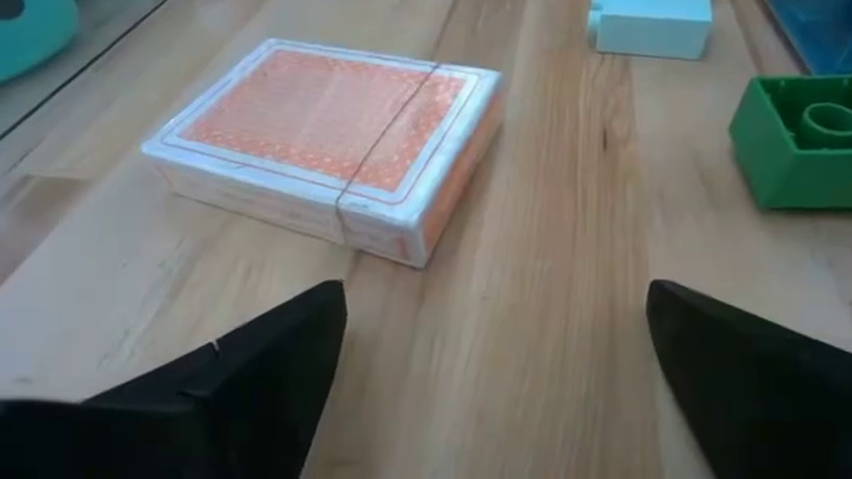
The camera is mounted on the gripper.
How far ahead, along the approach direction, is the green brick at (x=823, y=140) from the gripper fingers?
around 0.014 metres
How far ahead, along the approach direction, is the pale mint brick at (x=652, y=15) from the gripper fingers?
around 0.071 metres
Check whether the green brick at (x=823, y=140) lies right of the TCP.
yep
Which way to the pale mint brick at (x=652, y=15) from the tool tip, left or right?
right
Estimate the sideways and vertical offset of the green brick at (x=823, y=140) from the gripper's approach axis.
0.076 metres to the right, 0.036 metres up
